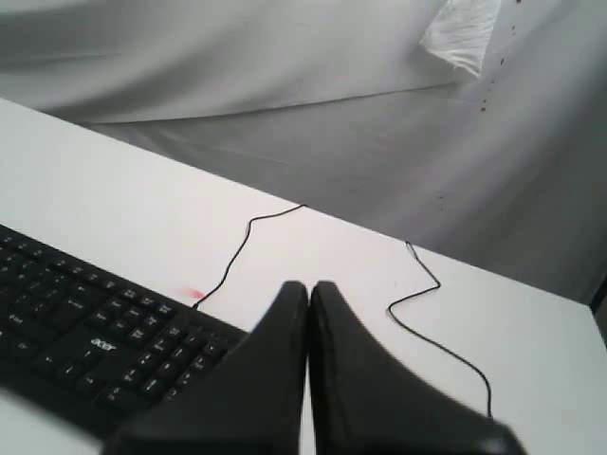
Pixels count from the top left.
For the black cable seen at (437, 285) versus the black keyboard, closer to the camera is the black keyboard.
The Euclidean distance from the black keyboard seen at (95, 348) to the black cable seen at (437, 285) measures 0.436 m.
